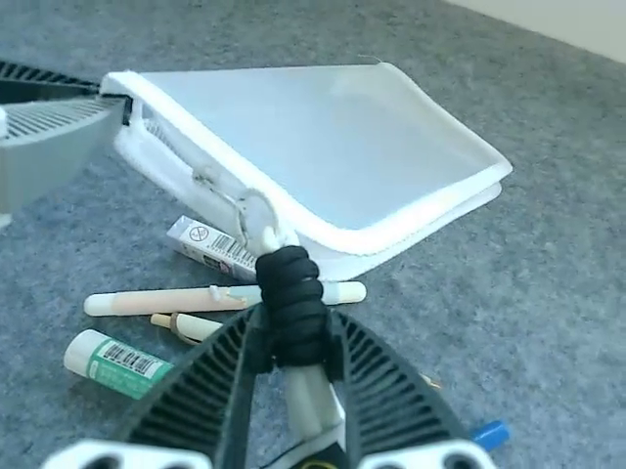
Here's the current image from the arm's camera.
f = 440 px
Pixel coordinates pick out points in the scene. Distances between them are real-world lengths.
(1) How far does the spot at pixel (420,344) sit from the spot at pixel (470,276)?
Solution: 54 mm.
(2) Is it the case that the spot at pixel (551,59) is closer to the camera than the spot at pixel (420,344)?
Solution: Nope.
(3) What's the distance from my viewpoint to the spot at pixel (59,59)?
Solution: 350 mm.
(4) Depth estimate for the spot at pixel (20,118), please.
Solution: 136 mm.
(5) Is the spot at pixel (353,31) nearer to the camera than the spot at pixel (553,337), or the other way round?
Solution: The spot at pixel (553,337).
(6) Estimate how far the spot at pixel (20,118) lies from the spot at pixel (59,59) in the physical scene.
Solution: 265 mm.
